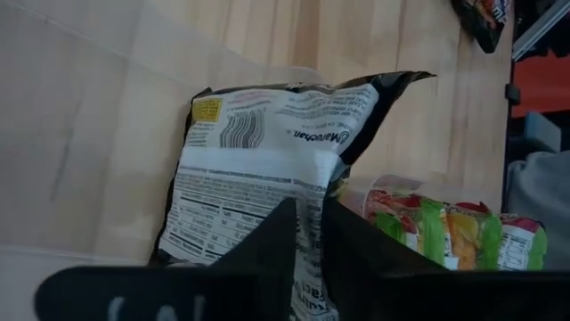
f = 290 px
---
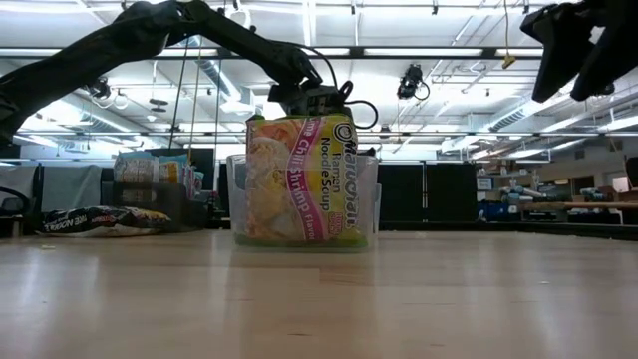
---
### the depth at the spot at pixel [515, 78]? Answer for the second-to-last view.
55.7 cm

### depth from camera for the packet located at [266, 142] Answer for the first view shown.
12.4 cm

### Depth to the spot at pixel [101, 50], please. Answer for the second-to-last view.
16.5 cm

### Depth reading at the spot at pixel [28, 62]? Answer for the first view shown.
14.7 cm

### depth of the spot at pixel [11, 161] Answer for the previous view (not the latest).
14.3 cm

